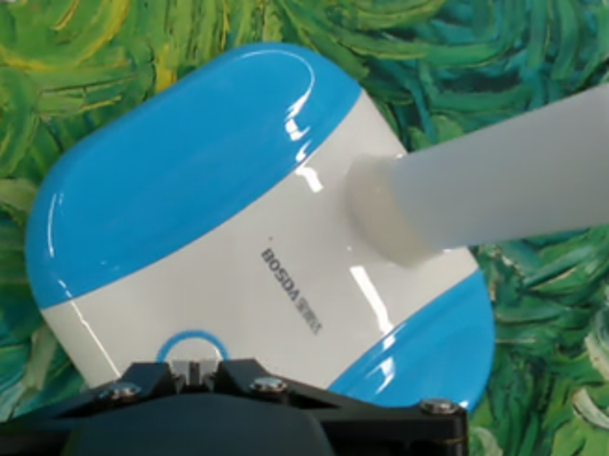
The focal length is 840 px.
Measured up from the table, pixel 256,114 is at 1.0 inches.
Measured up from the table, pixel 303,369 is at 1.2 inches.
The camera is 12.1 inches above the table.
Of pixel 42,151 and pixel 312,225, pixel 42,151 is lower.
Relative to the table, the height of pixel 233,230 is 1.2 inches.
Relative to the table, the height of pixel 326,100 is 1.0 inches.
